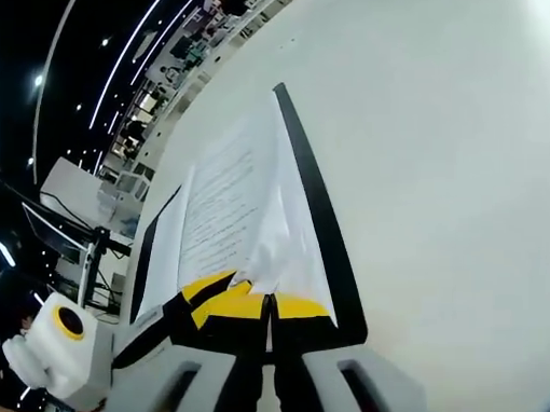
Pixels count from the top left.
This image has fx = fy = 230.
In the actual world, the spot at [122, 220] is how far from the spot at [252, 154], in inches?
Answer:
166.4 inches
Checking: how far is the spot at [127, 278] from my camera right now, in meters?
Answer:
0.519 meters
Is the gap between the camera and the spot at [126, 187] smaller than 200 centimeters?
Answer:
no
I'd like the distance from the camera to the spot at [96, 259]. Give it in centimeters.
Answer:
47.8 centimeters
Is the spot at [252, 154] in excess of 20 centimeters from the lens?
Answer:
yes
